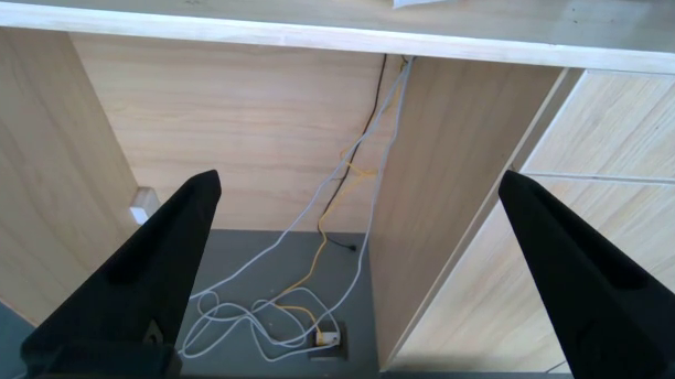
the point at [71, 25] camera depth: 27.7 cm
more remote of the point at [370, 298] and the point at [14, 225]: The point at [370, 298]
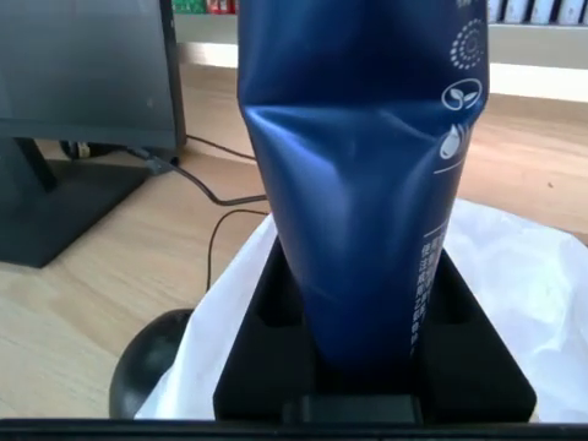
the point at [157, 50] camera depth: 30.8 cm
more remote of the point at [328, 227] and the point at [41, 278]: The point at [41, 278]
